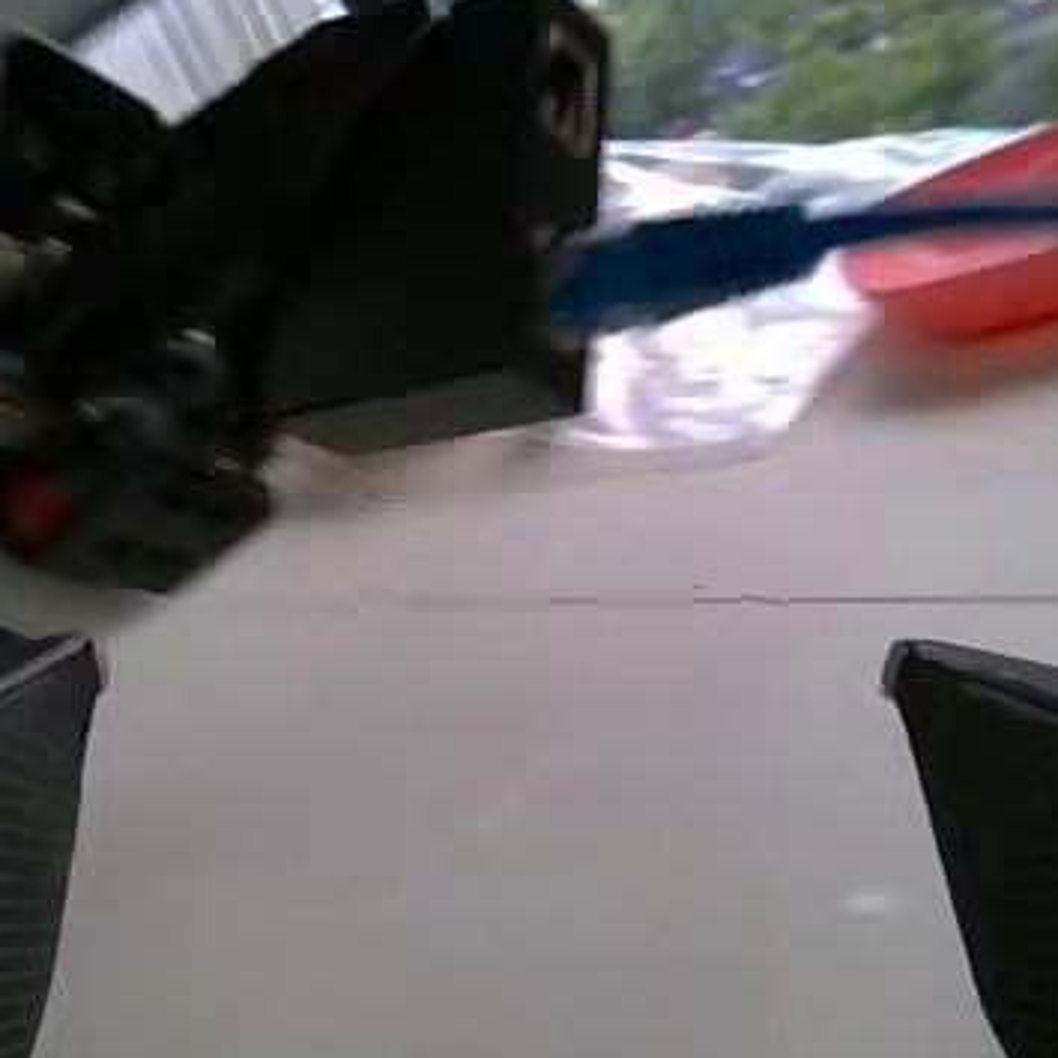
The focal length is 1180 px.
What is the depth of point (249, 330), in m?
0.16
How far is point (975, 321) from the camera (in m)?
0.41
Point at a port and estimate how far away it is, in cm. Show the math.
Pixel: (569, 112)
Edges: (570, 34), (570, 153)
Span in pixels = 153 − 34 = 119 px
Real span ≈ 1.4 cm
Distance = focal length × real span ÷ span in pixels = 1180 × 1.4 ÷ 119 = 13.9 cm
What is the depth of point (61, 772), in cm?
8.9
